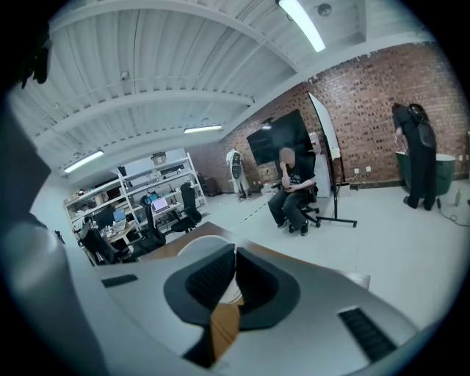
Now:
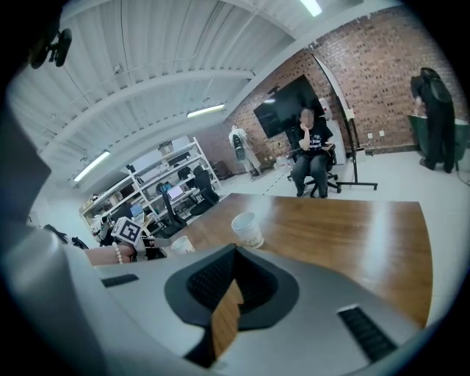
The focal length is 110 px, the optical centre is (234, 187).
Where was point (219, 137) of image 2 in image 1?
[213, 155]
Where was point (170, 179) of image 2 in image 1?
[159, 188]
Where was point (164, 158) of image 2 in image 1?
[155, 168]
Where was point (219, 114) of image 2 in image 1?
[216, 134]
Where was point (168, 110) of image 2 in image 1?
[167, 122]
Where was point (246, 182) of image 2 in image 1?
[233, 203]
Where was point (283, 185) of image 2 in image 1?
[265, 213]
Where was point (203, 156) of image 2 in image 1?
[193, 171]
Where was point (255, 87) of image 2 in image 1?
[253, 113]
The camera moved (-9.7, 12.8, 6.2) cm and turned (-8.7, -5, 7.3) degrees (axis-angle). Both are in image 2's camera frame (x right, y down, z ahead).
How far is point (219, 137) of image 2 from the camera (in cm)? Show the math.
Match in image 1: (213, 155)
Lens distortion: small
Corrected for the turn = (213, 155) rotated by (8.7, 5, -7.3) degrees = (217, 139)
Parallax in x = 217 - 219 = -2 px, too small to triangulate
Depth by eye ≈ 498.4 cm
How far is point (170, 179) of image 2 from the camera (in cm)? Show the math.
Match in image 1: (159, 188)
Lens distortion: too large to triangulate
Depth by eye ≈ 384.4 cm
